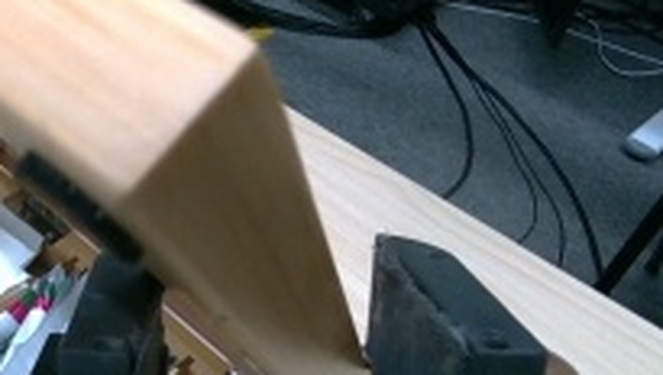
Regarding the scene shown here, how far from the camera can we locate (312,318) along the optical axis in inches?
3.38

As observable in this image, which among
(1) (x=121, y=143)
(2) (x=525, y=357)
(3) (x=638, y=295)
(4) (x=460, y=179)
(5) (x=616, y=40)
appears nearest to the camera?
(1) (x=121, y=143)

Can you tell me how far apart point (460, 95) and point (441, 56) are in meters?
0.161

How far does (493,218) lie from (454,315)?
139.0 cm

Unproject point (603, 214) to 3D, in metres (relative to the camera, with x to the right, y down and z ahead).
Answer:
(0.527, 0.059, 1.508)

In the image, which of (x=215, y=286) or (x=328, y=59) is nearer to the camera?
(x=215, y=286)

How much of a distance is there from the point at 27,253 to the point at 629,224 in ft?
4.605

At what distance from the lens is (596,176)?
159.9 centimetres

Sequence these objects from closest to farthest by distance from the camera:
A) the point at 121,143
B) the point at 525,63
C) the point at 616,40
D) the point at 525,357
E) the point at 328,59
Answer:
the point at 121,143
the point at 525,357
the point at 328,59
the point at 525,63
the point at 616,40

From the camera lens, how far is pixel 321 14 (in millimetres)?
1850

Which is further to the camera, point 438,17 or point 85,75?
point 438,17

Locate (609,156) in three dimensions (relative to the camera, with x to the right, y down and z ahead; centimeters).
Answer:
(58.6, -6.1, 165.3)

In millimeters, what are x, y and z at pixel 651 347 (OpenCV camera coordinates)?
(172, 89, 414)

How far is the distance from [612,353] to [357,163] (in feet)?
0.622

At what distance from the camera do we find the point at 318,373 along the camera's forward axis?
0.097 meters

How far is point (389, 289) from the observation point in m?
0.096

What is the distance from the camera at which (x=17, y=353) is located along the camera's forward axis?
235mm

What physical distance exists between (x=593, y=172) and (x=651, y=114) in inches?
12.36

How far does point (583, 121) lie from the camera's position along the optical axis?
1741 millimetres

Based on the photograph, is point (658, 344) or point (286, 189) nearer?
point (286, 189)

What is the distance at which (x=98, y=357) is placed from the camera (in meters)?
0.068

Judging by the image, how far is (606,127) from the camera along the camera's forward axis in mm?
1734

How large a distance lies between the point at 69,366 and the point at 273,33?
1785mm
